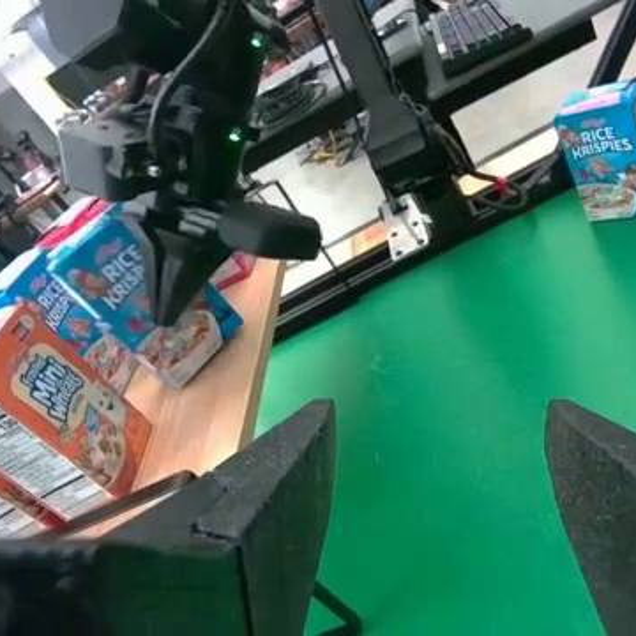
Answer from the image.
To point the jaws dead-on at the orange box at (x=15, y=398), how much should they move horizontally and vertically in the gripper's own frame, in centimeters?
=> In gripper coordinates, pointing the fingers straight at the orange box at (x=15, y=398) calls for a shift of 21.8 centimeters left and 9.0 centimeters down.
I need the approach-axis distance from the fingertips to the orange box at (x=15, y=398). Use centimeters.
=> 18.3 centimeters from the fingertips.
